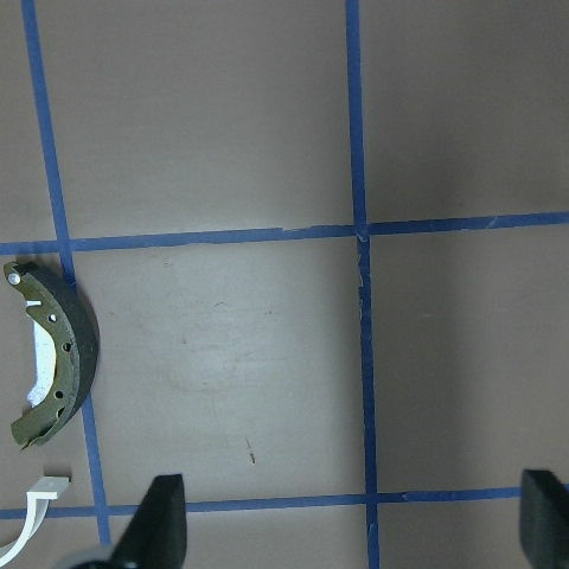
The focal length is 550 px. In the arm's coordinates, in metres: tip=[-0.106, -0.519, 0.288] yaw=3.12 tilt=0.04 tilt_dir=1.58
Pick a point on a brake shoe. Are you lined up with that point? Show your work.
Brake shoe: at (62, 356)
Going straight down, the gripper lands at: (323, 300)
Offset right in the image: about -0.211 m
Offset up in the image: about -0.038 m
Image right, in the arm's axes = (cos(yaw), sin(yaw)) = (cos(3.12), sin(3.12)) = (-1.000, 0.022)
Image up, in the arm's axes = (-sin(yaw), cos(yaw)) = (-0.022, -1.000)
Move = offset right * image right + offset up * image up = -0.211 * (-1.000, 0.022) + (-0.038) * (-0.022, -1.000) = (0.212, 0.033) m
Target = tip + move = (-0.106, -0.519) + (0.212, 0.033) = (0.106, -0.486) m
Distance to move = sqrt(0.212^2 + 0.033^2) = 0.215 m
Lined up (within 0.02 m)? 0.215 >= 0.02, so no
